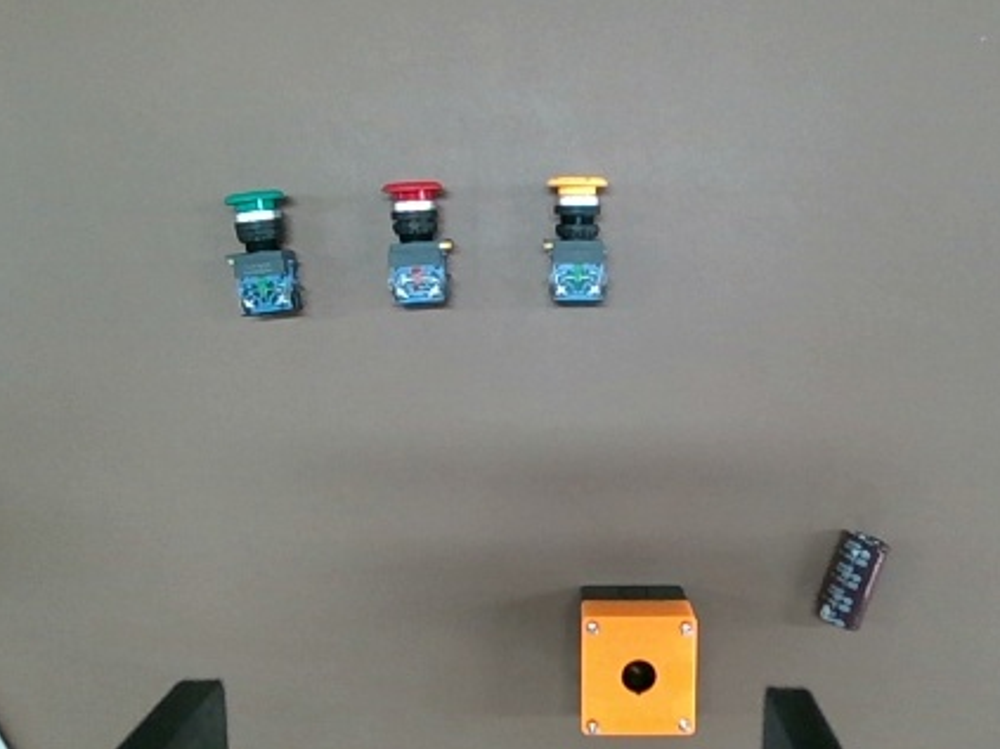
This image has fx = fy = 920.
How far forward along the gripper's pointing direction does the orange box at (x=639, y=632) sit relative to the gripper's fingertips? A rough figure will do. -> 395 millimetres.
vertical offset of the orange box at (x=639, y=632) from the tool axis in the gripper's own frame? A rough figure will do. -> Down by 147 millimetres.
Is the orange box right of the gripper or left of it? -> Right.
